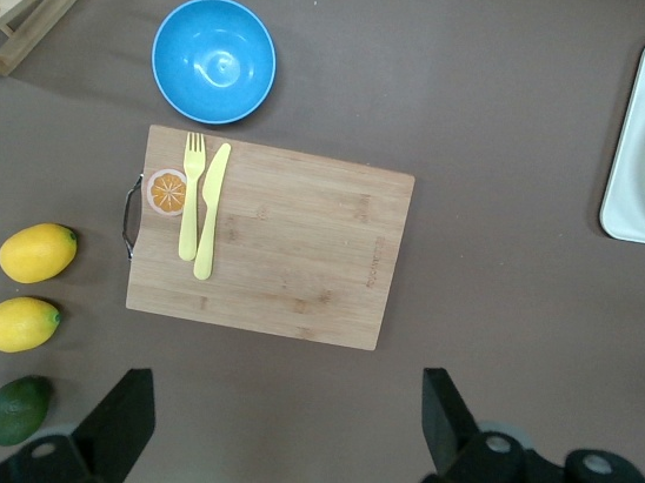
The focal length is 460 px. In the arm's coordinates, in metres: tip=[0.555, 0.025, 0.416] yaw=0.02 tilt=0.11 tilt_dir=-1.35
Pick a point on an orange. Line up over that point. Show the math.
Orange: pixel (166, 186)
Spot straight below the gripper: (302, 191)
Gap right in the picture ≈ -0.166 m
Gap up in the picture ≈ 0.010 m
Picture right, in the arm's axes = (cos(yaw), sin(yaw)) = (cos(0.02), sin(0.02)) = (1.000, 0.020)
Picture up, in the arm's axes = (-sin(yaw), cos(yaw)) = (-0.020, 1.000)
Move = gap right × picture right + gap up × picture up = -0.166 × (1.000, 0.020) + 0.010 × (-0.020, 1.000) = (-0.166, 0.007) m
Target = tip + move = (0.555, 0.025) + (-0.166, 0.007) = (0.389, 0.032) m
Distance to move = √((-0.166)² + 0.007²) = 0.166 m
Lined up already (within 0.02 m)? 0.166 ≥ 0.02, so no
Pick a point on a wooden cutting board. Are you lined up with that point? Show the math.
Wooden cutting board: pixel (310, 225)
Spot straight below the gripper: (302, 191)
Gap right in the picture ≈ 0.009 m
Gap up in the picture ≈ -0.043 m
Picture right, in the arm's axes = (cos(yaw), sin(yaw)) = (cos(0.02), sin(0.02)) = (1.000, 0.020)
Picture up, in the arm's axes = (-sin(yaw), cos(yaw)) = (-0.020, 1.000)
Move = gap right × picture right + gap up × picture up = 0.009 × (1.000, 0.020) + (-0.043) × (-0.020, 1.000) = (0.010, -0.043) m
Target = tip + move = (0.555, 0.025) + (0.010, -0.043) = (0.565, -0.018) m
Distance to move = √(0.010² + (-0.043)²) = 0.044 m
Lined up (within 0.02 m)? 0.044 ≥ 0.02, so no
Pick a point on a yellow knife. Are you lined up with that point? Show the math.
Yellow knife: pixel (213, 180)
Spot straight below the gripper: (302, 191)
Gap right in the picture ≈ -0.108 m
Gap up in the picture ≈ 0.017 m
Picture right, in the arm's axes = (cos(yaw), sin(yaw)) = (cos(0.02), sin(0.02)) = (1.000, 0.020)
Picture up, in the arm's axes = (-sin(yaw), cos(yaw)) = (-0.020, 1.000)
Move = gap right × picture right + gap up × picture up = -0.108 × (1.000, 0.020) + 0.017 × (-0.020, 1.000) = (-0.108, 0.015) m
Target = tip + move = (0.555, 0.025) + (-0.108, 0.015) = (0.447, 0.040) m
Distance to move = √((-0.108)² + 0.015²) = 0.109 m
Lined up (within 0.02 m)? 0.109 ≥ 0.02, so no
